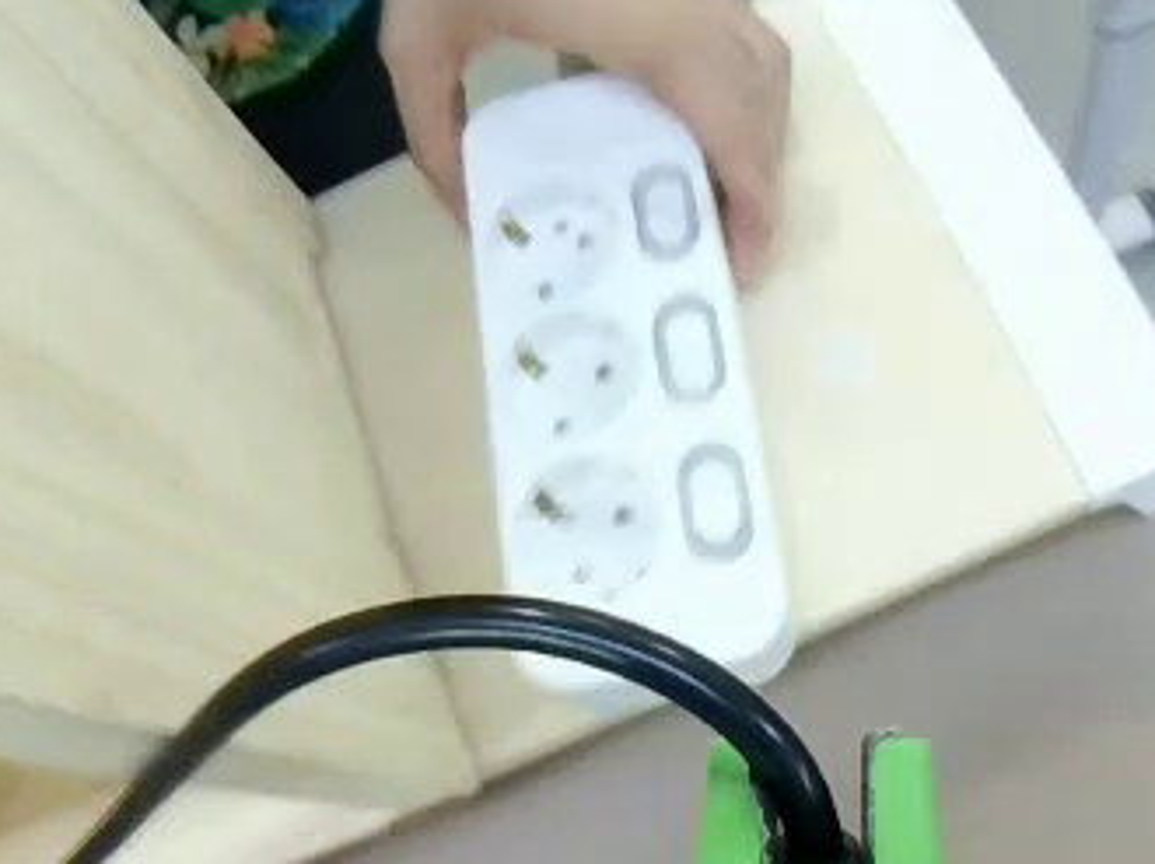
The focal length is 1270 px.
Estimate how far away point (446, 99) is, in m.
0.36
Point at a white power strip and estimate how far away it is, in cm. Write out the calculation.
Location: (628, 442)
Opposite edges: (489, 411), (747, 365)
Size in pixels = sqrt((747 - 489)^2 + (411 - 365)^2) = 262 px
Real size ≈ 7.2 cm
Depth = focal length * real size / size in pixels = 1270 * 7.2 / 262 = 34.9 cm
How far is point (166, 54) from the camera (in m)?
0.30
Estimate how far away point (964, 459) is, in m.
0.35
